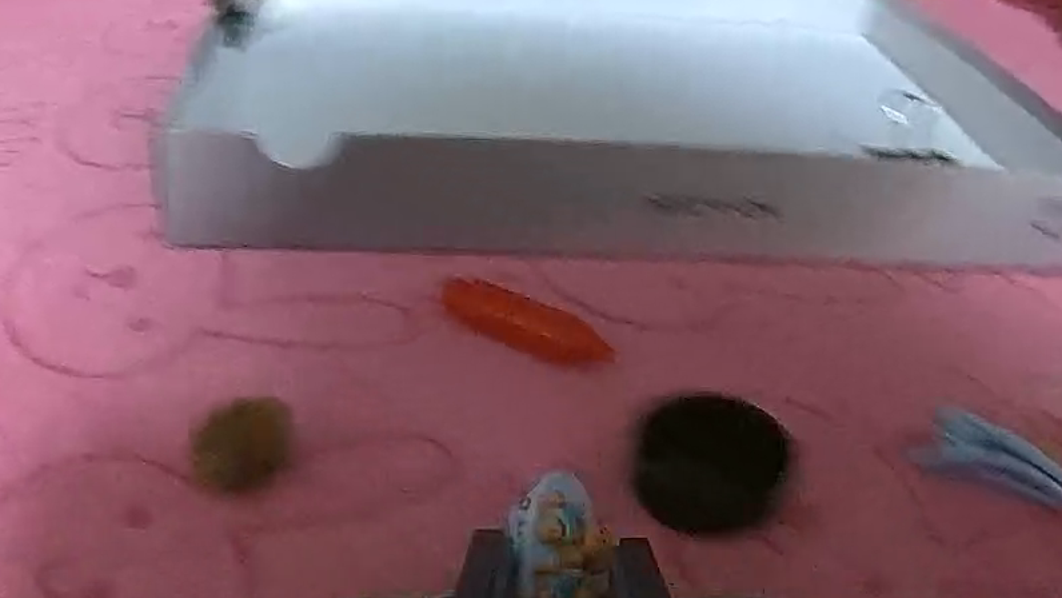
Suppose the frame gets spun around a half turn. Would the black round cap at (711, 463) then be to the right or left of the brown ball? left
Which side should I shove the brown ball from, left or right, so it slides out of the frame across the closer side edge? right
